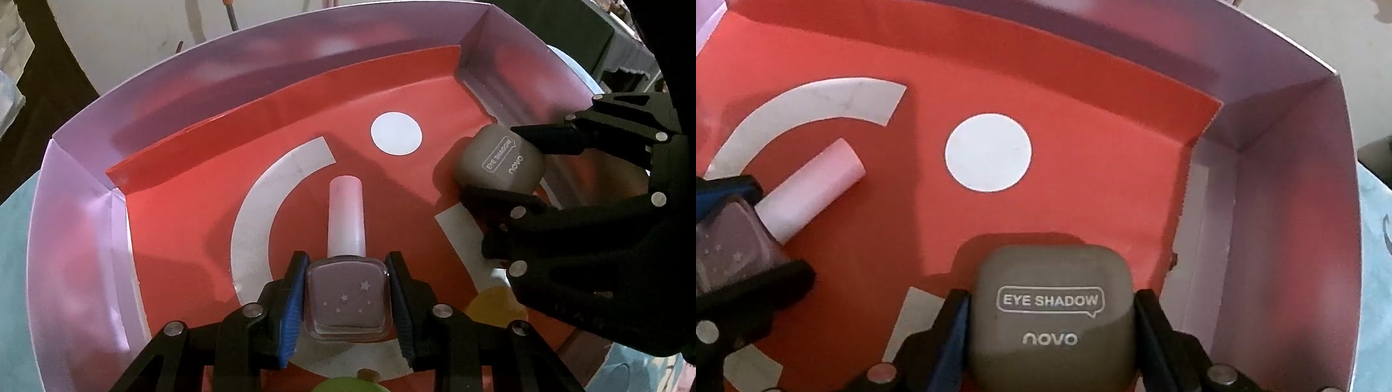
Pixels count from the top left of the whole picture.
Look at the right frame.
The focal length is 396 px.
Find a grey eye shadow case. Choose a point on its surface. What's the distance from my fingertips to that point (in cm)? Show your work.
Where the fingertips would meet: at (1054, 308), depth ≈ 12.9 cm
Grey eye shadow case: at (1052, 322), depth ≈ 10.5 cm
Forward = object depth - fingertip depth = 10.5 - 12.9 = -2.4 cm
Right of the fingertips ≈ -0.1 cm
Down from the fingertips ≈ -0.2 cm
Straight-line distance = √(forward² + right² + down²) = √((-2.4)² + (-0.1)² + (-0.2)²) = 2.4 cm
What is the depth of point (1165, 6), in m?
0.12
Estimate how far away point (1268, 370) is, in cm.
9.9
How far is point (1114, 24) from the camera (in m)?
0.13
